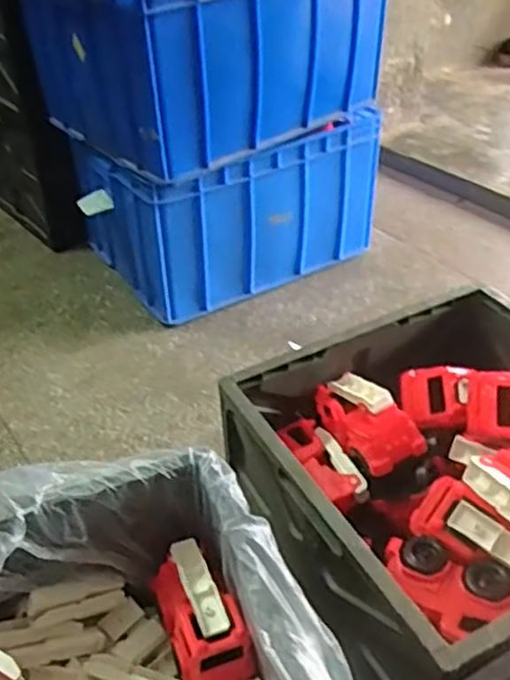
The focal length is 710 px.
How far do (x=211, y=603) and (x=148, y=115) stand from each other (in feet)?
2.735

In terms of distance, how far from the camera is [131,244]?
161.8 centimetres

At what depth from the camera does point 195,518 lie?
0.862m

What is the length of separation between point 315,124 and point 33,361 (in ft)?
2.647

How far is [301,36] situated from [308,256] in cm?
54.5

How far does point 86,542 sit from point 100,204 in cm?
98.4

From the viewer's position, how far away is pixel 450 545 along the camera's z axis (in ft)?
2.569

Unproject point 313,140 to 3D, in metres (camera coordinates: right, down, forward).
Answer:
(0.124, -0.427, 1.529)

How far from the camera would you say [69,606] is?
843 millimetres

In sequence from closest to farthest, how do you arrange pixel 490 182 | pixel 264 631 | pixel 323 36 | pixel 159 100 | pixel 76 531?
pixel 264 631, pixel 76 531, pixel 159 100, pixel 323 36, pixel 490 182

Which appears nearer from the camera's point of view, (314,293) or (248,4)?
(248,4)

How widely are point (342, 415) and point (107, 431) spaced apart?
54.4 centimetres

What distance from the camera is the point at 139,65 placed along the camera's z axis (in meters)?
1.187

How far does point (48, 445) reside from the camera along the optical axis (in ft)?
4.420

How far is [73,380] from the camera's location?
1.464 meters

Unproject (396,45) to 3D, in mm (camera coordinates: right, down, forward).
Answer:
(442, -921, 2243)

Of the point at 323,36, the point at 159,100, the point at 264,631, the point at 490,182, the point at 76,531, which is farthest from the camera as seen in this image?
the point at 490,182

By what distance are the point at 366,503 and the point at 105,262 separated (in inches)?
46.76

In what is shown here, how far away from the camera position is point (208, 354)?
1.562 meters

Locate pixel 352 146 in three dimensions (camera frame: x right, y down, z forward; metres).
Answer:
(0.220, -0.439, 1.619)

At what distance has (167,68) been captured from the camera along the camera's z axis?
118.5cm

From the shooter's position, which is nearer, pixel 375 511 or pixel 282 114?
pixel 375 511

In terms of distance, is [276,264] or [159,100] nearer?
[159,100]
